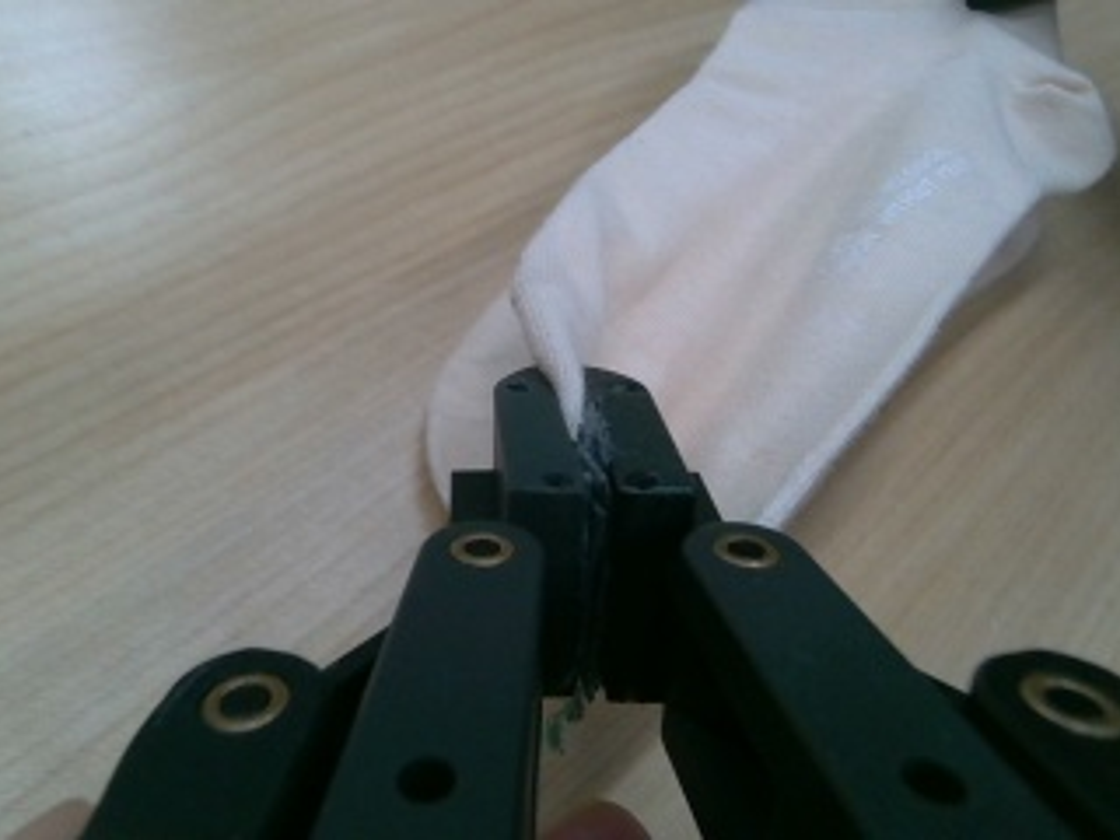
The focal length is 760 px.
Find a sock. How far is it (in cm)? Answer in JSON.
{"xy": [761, 253], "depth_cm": 15.0}
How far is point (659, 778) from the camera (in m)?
0.111
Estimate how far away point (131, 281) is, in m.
0.138
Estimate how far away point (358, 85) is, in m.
0.182
